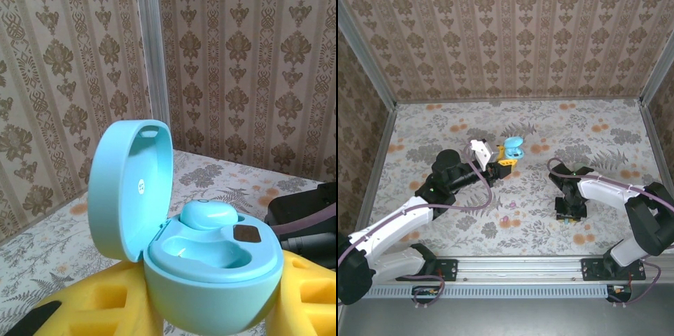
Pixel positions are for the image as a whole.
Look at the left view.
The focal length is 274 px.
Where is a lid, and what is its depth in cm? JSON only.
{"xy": [132, 184], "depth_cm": 8.6}
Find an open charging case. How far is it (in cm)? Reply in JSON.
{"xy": [212, 280], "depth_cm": 6.0}
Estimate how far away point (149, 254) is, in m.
0.074
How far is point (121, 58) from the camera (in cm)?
71.4
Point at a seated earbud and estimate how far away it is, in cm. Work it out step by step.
Pixel: (203, 213)
Edges: (179, 215), (237, 215)
Size in pixels = 237 - 179 = 58 px
Real size ≈ 2.1 cm
Distance = focal length * real size / size in pixels = 274 * 2.1 / 58 = 9.9 cm
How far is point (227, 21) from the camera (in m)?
0.664
